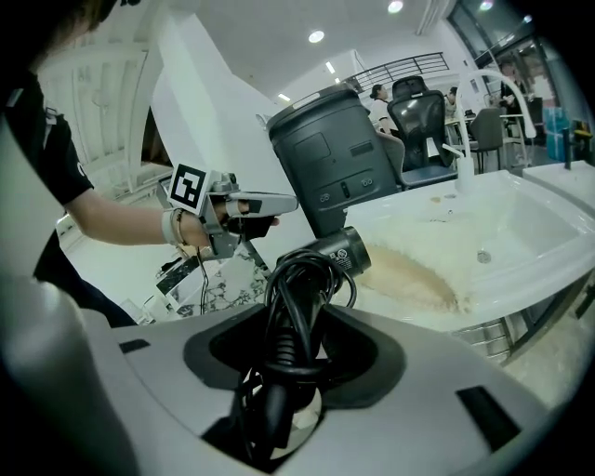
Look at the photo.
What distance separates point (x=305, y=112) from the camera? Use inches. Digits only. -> 20.9
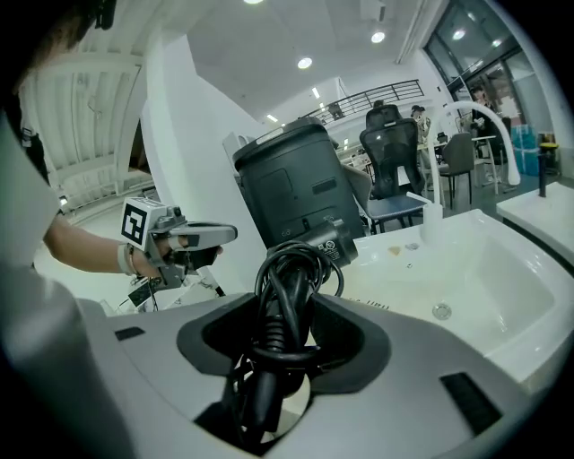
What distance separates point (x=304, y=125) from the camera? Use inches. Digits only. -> 19.9
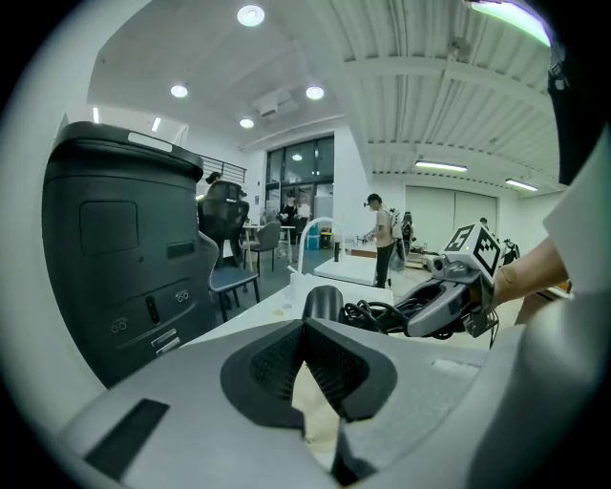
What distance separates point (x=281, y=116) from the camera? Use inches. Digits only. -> 172.6
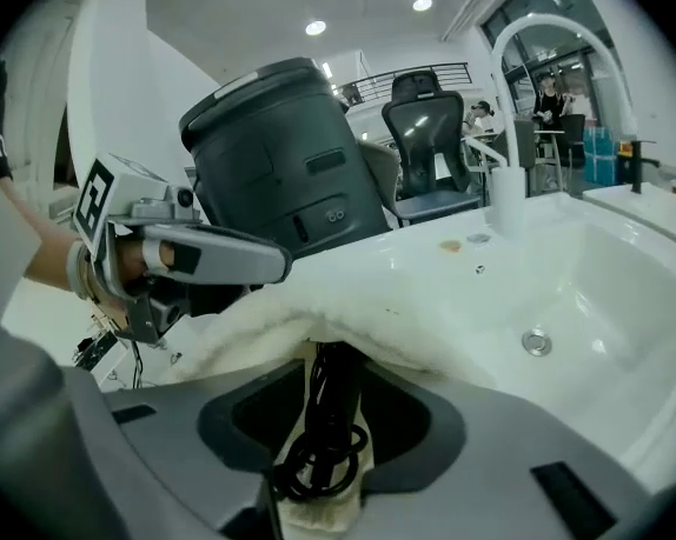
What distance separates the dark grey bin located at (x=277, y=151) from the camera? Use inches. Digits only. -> 17.2
